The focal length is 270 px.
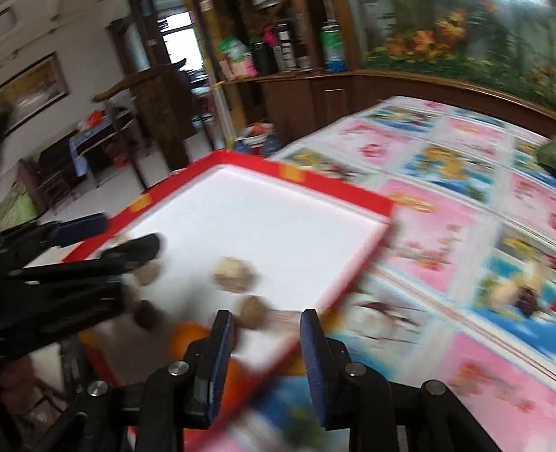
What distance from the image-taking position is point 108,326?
0.195 metres

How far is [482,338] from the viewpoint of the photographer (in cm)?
13.6

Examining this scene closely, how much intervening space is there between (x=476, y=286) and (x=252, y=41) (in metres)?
2.216

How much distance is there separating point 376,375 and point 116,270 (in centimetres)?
13.4

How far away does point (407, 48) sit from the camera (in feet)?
3.305

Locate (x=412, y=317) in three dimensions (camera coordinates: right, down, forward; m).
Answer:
(0.096, 0.062, 0.166)

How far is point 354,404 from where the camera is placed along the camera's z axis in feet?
0.205

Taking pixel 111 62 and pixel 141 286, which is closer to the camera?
pixel 141 286

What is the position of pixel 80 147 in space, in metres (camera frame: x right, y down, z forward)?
(-2.530, -1.097, 2.719)

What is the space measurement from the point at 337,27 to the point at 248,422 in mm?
1590

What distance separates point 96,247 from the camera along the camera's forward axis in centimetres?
27.2

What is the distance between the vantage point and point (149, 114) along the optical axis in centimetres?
99.5

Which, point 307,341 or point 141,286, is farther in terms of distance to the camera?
point 141,286

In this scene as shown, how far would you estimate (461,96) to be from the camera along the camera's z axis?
898mm

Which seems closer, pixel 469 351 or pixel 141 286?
pixel 469 351

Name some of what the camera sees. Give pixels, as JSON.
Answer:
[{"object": "orange fruit", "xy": [189, 337]}]

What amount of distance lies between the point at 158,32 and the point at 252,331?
154.75 inches

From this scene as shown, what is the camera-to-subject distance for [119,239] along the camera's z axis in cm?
29.2
